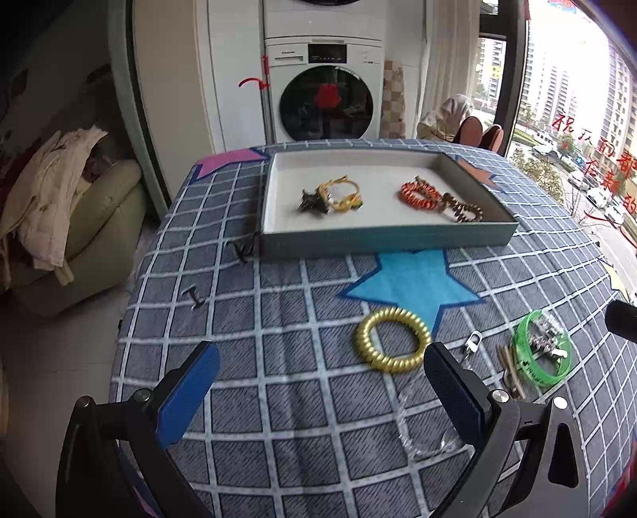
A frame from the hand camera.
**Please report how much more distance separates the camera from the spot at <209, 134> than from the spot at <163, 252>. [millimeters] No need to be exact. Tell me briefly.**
Roughly 557 mm.

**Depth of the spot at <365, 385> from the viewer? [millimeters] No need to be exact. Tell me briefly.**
Roughly 152 mm.

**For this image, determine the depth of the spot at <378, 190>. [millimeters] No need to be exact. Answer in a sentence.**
I'd estimate 313 mm.

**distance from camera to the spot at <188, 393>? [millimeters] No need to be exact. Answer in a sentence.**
I'd say 76 mm.

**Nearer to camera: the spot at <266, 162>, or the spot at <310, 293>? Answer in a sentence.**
The spot at <310, 293> is closer.

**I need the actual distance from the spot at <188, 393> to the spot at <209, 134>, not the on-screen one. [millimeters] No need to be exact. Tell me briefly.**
About 1026 mm apart.

